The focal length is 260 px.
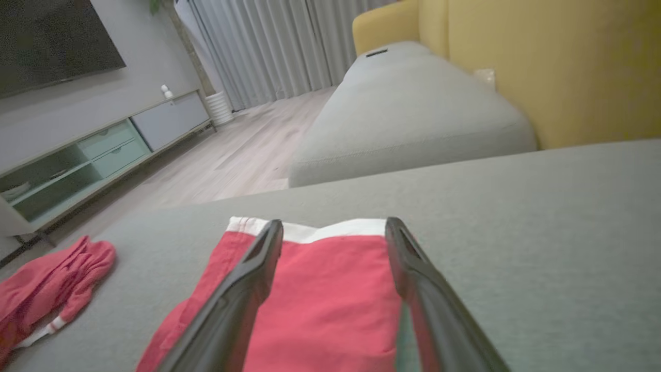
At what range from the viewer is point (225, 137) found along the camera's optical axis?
8.637 ft

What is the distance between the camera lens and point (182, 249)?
34.0 cm

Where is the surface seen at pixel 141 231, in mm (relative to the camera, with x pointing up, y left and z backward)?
(-44, 331, -437)

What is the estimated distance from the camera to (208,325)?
6.2 centimetres

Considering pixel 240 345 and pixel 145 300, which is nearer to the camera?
pixel 240 345

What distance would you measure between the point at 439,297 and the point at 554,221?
0.221 m

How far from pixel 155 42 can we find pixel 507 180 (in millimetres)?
3659

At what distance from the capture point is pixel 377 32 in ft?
7.683

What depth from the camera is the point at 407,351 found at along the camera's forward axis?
6.38 inches

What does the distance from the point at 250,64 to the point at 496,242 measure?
4.080 metres

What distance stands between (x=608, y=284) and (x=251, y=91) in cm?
421.4

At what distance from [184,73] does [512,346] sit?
12.631 ft

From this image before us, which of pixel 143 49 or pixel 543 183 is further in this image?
pixel 143 49

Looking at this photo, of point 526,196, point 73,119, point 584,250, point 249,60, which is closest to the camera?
point 584,250

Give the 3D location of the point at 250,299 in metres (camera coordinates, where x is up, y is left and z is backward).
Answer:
(-0.027, 0.024, -0.075)

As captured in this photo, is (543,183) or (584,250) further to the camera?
(543,183)

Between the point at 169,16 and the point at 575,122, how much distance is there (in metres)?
3.949

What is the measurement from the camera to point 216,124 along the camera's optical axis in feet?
10.486

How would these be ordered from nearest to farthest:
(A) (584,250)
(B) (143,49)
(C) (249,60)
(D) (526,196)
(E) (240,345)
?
(E) (240,345) < (A) (584,250) < (D) (526,196) < (B) (143,49) < (C) (249,60)

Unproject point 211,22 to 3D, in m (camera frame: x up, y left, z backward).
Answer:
(2.437, 1.579, -3.287)

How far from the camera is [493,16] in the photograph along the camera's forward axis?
680 millimetres

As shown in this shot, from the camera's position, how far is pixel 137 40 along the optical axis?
8.143ft

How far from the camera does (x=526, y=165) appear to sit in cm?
30.2
